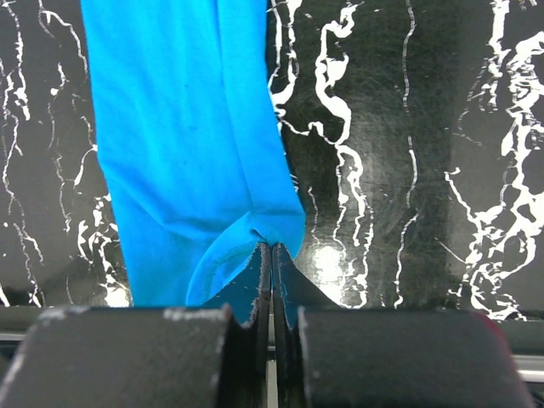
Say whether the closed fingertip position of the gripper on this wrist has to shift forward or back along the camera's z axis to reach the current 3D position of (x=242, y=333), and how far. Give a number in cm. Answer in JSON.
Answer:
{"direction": "back", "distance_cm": 10.5}

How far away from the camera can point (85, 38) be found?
0.265m

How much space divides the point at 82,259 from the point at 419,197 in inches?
11.65

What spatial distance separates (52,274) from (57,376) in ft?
1.110

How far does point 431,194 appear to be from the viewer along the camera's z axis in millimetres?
255

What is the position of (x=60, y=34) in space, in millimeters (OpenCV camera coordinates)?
(-174, -141, 267)

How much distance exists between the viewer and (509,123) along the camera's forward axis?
240 millimetres

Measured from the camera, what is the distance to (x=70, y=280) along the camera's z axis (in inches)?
12.07

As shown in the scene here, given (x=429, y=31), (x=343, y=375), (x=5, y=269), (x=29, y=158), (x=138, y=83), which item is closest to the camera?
(x=343, y=375)

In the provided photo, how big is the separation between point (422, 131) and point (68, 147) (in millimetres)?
290

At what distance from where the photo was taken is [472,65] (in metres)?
0.236

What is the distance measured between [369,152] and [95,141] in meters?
0.226

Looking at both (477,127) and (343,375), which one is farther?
(477,127)

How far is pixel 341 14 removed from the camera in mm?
240

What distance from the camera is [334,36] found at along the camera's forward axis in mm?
244

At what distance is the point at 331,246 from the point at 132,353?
24.8 centimetres

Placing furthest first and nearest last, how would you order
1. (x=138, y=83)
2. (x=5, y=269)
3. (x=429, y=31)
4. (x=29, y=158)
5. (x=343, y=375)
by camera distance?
(x=5, y=269), (x=29, y=158), (x=138, y=83), (x=429, y=31), (x=343, y=375)

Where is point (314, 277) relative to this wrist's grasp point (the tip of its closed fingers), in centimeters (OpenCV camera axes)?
(3.4, 3.9, 12.9)

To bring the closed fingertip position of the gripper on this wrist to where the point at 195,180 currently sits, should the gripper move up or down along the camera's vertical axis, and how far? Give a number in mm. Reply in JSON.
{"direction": "up", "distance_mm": 41}

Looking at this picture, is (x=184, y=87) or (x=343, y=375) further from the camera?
(x=184, y=87)

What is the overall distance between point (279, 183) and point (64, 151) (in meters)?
0.189

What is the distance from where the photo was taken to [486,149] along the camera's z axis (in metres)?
0.245

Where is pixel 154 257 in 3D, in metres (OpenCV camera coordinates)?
(-0.103, 0.043, 0.282)

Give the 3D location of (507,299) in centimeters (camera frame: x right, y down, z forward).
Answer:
(18.5, 7.4, 26.3)

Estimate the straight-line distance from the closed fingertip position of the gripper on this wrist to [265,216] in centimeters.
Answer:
11.5

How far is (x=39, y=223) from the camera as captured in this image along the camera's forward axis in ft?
0.984
